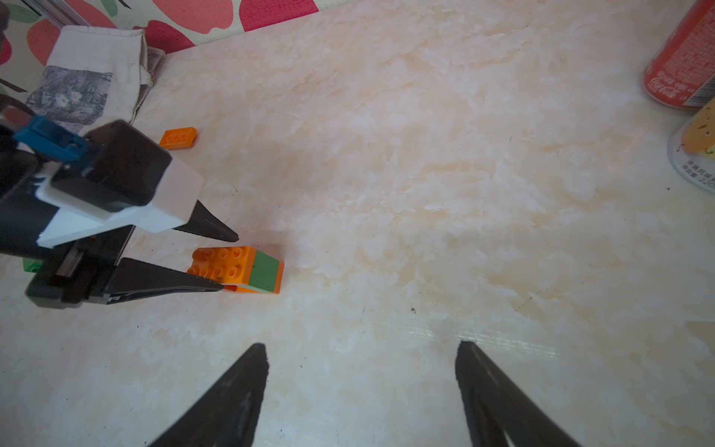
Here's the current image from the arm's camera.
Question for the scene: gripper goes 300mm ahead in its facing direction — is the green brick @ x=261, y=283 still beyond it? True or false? False
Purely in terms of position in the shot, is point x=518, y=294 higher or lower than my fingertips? Higher
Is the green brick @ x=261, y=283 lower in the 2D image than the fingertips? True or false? False
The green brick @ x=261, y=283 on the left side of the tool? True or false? True
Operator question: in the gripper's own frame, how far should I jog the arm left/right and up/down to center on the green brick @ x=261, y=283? Left: 97mm; down: 76mm
